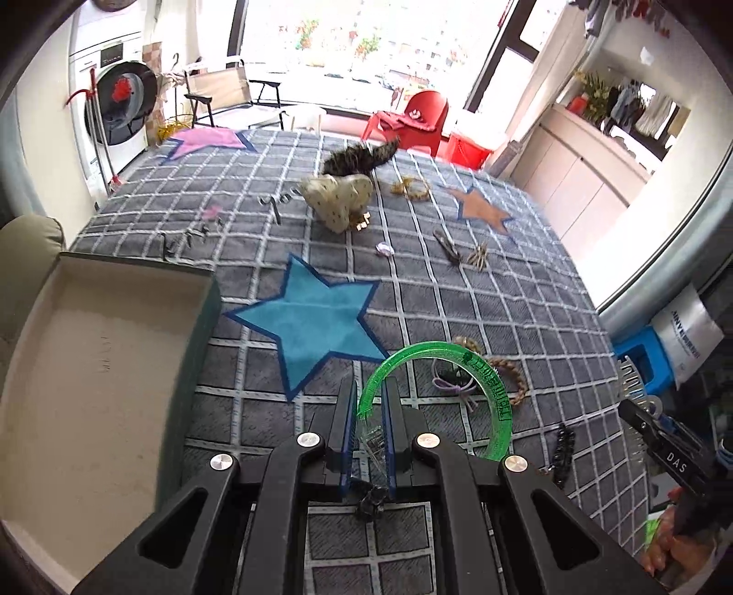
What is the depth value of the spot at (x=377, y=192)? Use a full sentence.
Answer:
The z-distance from the camera to the spot at (x=377, y=192) is 35.7 cm.
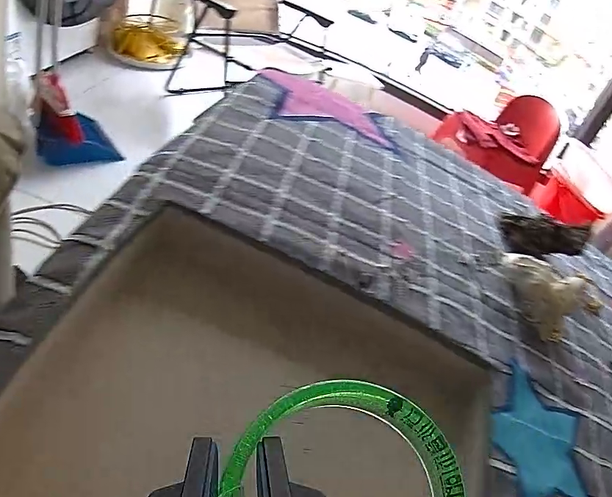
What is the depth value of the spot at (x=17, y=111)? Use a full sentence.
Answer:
The z-distance from the camera to the spot at (x=17, y=111) is 106.3 cm.
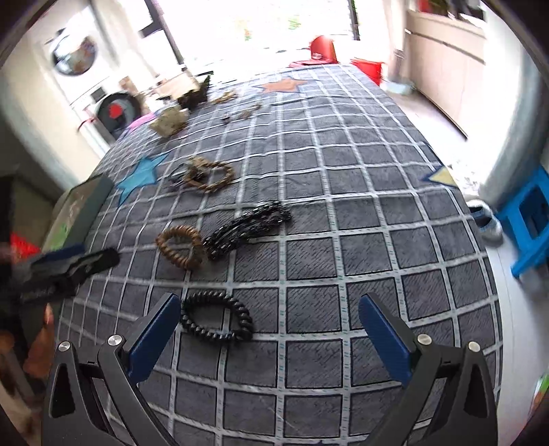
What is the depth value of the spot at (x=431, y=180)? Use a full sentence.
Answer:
The z-distance from the camera to the spot at (x=431, y=180) is 17.1 cm.
